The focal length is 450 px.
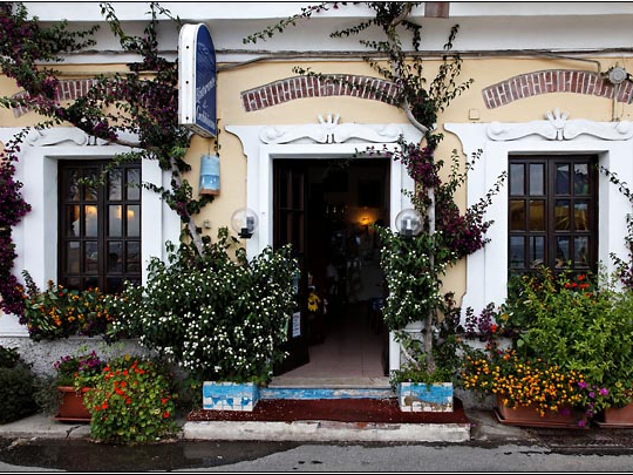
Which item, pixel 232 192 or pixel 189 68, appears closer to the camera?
pixel 189 68

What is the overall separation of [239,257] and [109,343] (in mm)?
1602

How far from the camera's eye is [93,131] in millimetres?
4675

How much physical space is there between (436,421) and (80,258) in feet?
14.0

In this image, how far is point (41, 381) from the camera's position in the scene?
477cm

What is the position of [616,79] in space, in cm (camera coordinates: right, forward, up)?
(310, 460, 164)

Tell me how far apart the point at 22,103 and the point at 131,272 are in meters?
2.02

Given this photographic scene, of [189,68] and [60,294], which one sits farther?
[60,294]

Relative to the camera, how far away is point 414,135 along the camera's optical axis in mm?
4789

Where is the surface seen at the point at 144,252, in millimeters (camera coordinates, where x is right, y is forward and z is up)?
(-1866, 4938, -166)

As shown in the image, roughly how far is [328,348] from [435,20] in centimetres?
425

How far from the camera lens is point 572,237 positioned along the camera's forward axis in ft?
16.1

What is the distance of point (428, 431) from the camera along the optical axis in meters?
4.11

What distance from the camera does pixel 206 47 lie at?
179 inches

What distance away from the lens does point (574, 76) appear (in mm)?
4737

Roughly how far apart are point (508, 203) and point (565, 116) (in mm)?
1059

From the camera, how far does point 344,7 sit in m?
4.64

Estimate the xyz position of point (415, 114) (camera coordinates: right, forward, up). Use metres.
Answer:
(1.04, 4.70, 1.29)

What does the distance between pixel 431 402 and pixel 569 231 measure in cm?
242

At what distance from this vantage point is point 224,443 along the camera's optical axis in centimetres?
416
